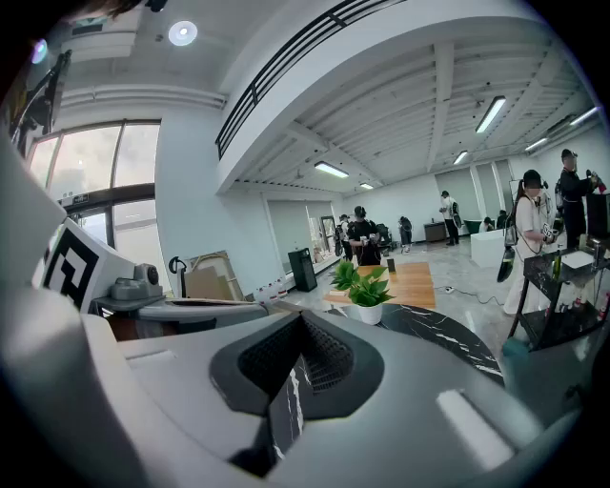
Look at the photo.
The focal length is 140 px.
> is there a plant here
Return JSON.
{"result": true}
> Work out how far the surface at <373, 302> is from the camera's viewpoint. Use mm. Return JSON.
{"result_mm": 491}
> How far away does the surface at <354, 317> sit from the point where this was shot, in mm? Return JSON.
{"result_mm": 589}
